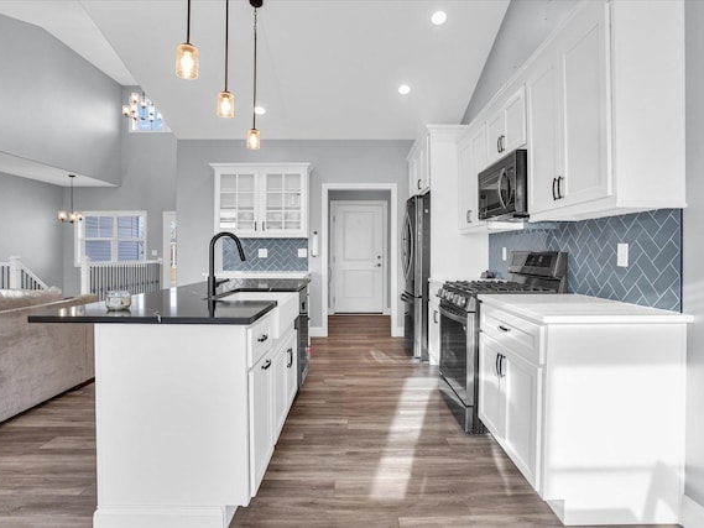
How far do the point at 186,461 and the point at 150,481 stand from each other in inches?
6.9

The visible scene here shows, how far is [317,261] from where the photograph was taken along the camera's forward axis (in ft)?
20.3

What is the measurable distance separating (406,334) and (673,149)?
3669 mm

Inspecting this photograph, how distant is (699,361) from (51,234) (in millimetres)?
10732

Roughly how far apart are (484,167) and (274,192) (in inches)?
124

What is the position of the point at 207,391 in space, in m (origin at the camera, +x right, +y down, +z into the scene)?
(-0.60, 0.53, 1.83)

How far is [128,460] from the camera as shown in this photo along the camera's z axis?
6.02 ft

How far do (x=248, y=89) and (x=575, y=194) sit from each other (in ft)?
13.5

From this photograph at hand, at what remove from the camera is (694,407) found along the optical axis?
179 centimetres

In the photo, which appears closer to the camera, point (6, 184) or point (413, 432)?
point (413, 432)

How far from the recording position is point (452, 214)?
14.9ft

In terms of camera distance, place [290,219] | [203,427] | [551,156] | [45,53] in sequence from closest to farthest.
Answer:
[203,427], [551,156], [290,219], [45,53]

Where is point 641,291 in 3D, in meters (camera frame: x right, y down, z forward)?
(1.43, 0.13, 2.14)

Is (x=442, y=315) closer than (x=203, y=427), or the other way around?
(x=203, y=427)

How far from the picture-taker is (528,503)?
2.02m

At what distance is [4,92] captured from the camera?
21.7ft

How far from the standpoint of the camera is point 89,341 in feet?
12.4

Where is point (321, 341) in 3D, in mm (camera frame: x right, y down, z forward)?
(-405, 1026, 5769)

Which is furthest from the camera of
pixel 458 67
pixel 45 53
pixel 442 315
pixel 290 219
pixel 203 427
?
pixel 45 53

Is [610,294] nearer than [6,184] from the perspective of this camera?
Yes

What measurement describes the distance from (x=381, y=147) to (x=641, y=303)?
4.51m

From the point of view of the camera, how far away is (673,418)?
184 centimetres

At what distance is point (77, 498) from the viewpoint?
211cm
